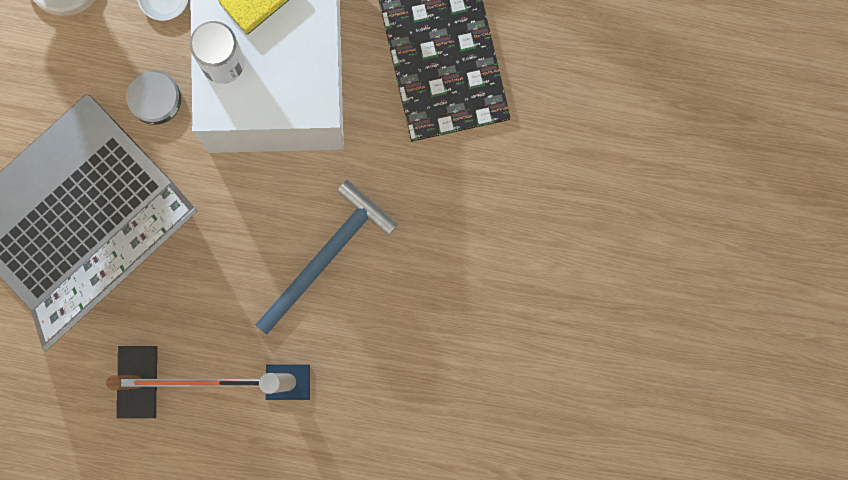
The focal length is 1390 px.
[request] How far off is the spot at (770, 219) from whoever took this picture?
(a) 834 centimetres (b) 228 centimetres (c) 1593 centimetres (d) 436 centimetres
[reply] (b)
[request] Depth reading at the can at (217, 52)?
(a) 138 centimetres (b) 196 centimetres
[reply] (b)
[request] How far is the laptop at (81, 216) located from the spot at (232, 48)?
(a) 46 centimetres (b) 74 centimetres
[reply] (a)
